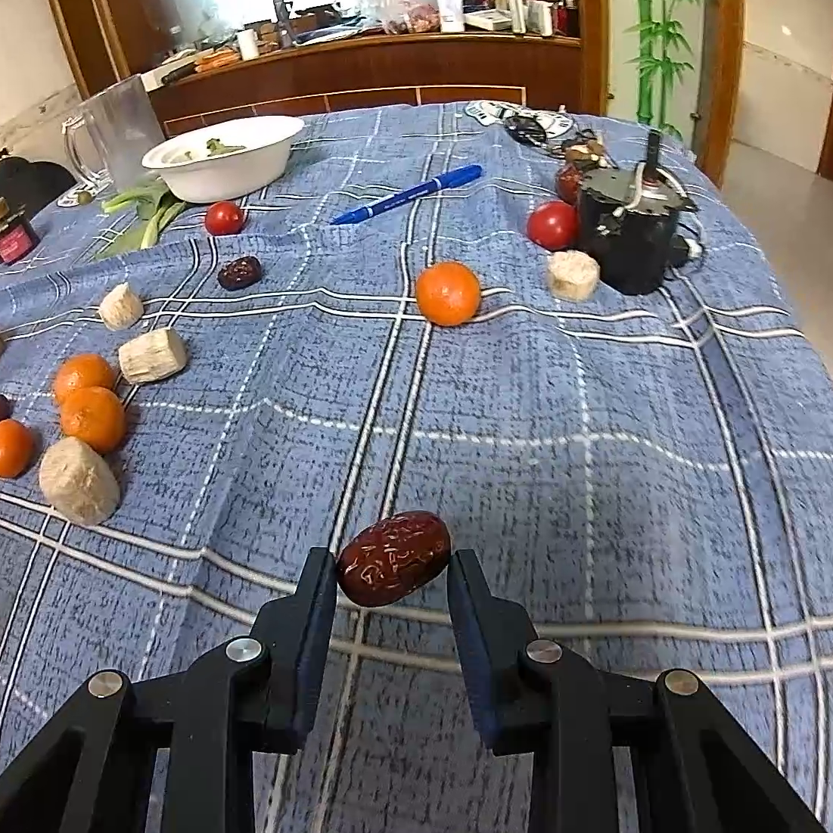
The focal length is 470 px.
the orange at x=446, y=288 z-depth (centimeters): 20.3
closer one (the blue pen, the cherry tomato at x=555, y=220): cherry tomato
the orange at x=446, y=288 grip opening (centimeters): 3.0
3D distance between the blue pen at x=459, y=175 and the orange at x=446, y=288 (centimeters): 17.9
